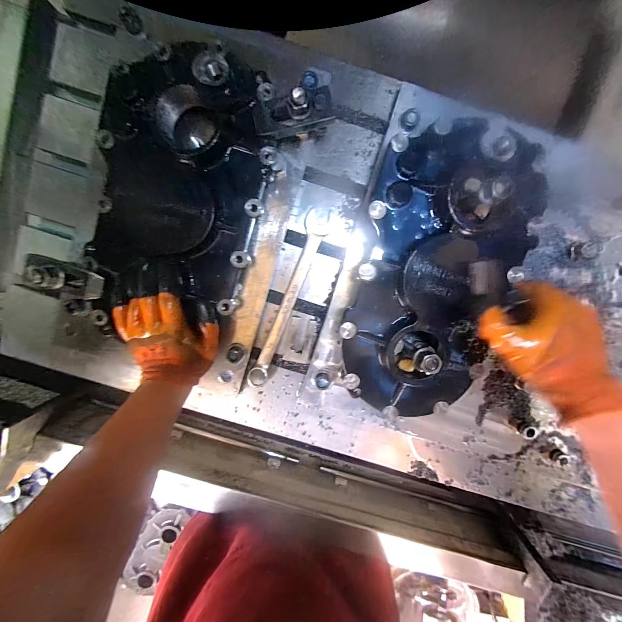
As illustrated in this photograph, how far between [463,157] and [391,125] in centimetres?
11.5

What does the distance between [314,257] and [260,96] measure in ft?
0.73

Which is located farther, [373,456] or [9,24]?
[9,24]

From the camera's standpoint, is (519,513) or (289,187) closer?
(289,187)

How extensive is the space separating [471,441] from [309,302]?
35.2 centimetres

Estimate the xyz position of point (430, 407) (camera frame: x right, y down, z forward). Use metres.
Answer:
(0.175, 0.141, 0.418)

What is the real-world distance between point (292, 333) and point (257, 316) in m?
0.07

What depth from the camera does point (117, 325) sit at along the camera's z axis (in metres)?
0.37

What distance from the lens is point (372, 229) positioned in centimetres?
41.9

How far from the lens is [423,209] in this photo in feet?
1.25

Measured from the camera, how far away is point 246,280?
43.9cm

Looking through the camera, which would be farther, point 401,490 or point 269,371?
point 401,490

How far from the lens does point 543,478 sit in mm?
516

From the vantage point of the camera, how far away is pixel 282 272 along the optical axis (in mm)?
457

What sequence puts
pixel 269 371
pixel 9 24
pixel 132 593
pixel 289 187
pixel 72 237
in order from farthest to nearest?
pixel 132 593
pixel 9 24
pixel 72 237
pixel 269 371
pixel 289 187

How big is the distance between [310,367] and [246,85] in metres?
0.40

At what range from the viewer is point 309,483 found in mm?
688

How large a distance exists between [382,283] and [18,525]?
40.9cm

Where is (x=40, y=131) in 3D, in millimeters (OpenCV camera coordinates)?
(-455, -301, 479)

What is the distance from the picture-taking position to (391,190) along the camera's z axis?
15.79 inches

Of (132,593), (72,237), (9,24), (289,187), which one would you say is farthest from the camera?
(132,593)

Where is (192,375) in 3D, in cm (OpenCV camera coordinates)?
(-15.9, 8.7, 38.4)

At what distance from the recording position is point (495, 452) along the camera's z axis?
1.569 ft
